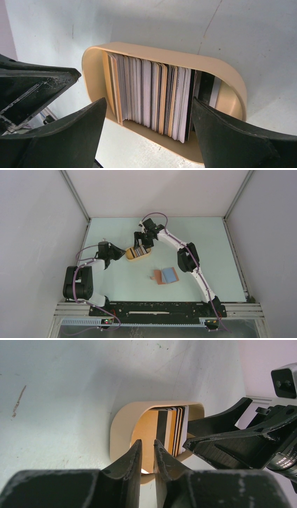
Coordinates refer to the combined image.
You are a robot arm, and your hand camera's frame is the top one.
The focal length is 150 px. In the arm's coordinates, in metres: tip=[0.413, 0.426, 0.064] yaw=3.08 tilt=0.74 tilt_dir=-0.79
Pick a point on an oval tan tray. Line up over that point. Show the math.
Oval tan tray: at (216, 66)
Spot straight below the gripper: (155, 95)
Gap right in the image ≈ 0.053 m
Gap up in the image ≈ 0.039 m
Image right, in the arm's axes = (cos(yaw), sin(yaw)) = (cos(3.08), sin(3.08)) = (-0.998, 0.062)
Image up, in the arm's axes = (-sin(yaw), cos(yaw)) = (-0.062, -0.998)
Move = gap right * image right + gap up * image up = 0.053 * (-0.998, 0.062) + 0.039 * (-0.062, -0.998) = (-0.055, -0.036) m
Target = tip + move = (0.413, 0.426) + (-0.055, -0.036) = (0.358, 0.390) m
Distance to move = sqrt((-0.055)^2 + (-0.036)^2) = 0.066 m
Lined up before moving (within 0.02 m)? 0.066 >= 0.02, so no
